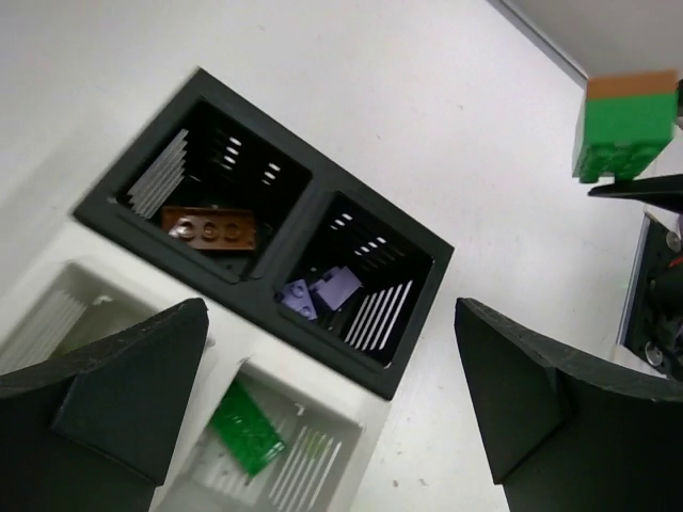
What's the purple brick at <343, 283>'s width? Answer in a sentence.
Width-wise, the purple brick at <343, 283> comes in at 2.0 cm.
If you measured the purple brick at <343, 283> with a tape, what would you get along its longest side? Answer in a sentence.
The overall length of the purple brick at <343, 283> works out to 3.0 cm.
Please tell me the depth of the purple brick at <343, 283> as seen from the camera. Answer in a sentence.
The camera is separated from the purple brick at <343, 283> by 31.5 cm.
how far the purple brick at <343, 283> from the green brick at <622, 132>
Answer in a sentence.
The 3D distance between the purple brick at <343, 283> and the green brick at <622, 132> comes to 19.8 cm.
